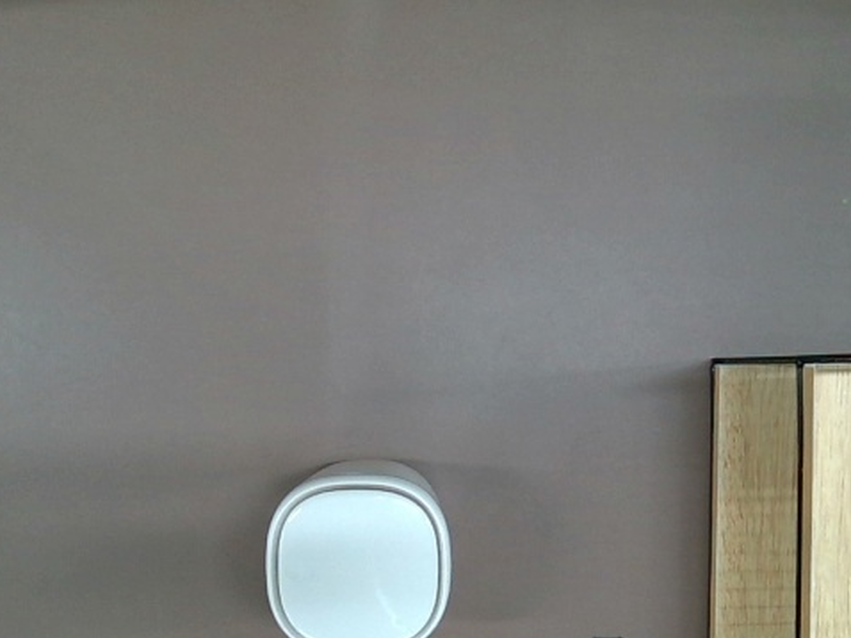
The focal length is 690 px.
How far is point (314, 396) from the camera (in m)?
0.62
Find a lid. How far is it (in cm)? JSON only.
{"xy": [356, 555], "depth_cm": 49.0}
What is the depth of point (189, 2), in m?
0.61
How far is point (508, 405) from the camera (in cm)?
62.6
